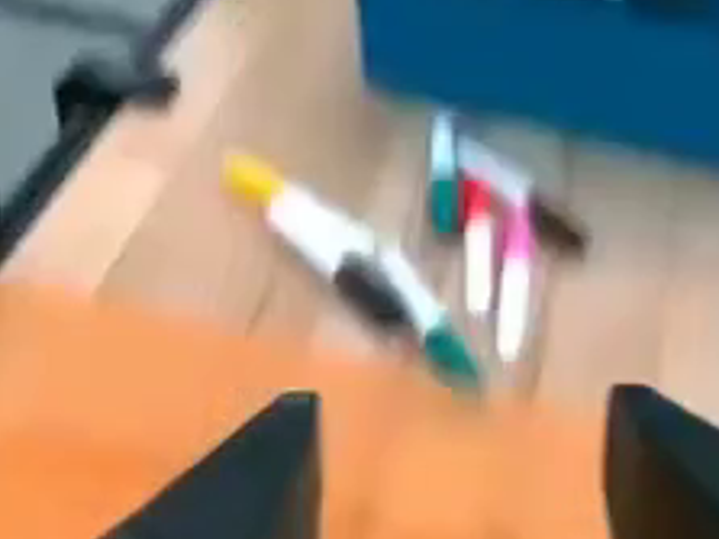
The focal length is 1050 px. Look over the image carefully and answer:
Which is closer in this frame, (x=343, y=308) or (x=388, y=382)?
(x=388, y=382)

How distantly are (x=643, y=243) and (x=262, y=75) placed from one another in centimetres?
21.9

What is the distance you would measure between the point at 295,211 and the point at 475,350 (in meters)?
0.104

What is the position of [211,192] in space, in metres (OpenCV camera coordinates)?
(-0.069, -0.036, 0.485)

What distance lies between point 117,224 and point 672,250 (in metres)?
0.252

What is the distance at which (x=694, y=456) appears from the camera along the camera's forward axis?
0.287ft

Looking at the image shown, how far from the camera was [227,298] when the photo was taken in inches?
17.16

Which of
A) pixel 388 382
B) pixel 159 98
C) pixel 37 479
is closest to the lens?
pixel 388 382

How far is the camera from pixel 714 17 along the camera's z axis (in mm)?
624

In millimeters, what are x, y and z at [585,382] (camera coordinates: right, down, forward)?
(90, 45, 417)

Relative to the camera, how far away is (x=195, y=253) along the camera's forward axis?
454 millimetres

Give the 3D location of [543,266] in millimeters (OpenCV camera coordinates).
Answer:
(81, -2, 464)

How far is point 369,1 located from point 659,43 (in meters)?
0.140

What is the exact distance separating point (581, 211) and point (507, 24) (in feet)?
0.315

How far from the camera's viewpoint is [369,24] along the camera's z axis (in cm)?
52.1

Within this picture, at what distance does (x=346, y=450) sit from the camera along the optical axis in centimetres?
35.5

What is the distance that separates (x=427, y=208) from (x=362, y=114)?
3.09 inches

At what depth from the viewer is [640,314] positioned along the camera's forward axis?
44.7cm

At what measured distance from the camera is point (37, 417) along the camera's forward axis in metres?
0.380

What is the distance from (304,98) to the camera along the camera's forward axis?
546 millimetres

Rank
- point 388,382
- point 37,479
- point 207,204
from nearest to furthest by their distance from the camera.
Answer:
point 388,382, point 37,479, point 207,204

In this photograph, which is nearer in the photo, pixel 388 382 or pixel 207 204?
pixel 388 382

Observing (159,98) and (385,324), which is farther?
(159,98)
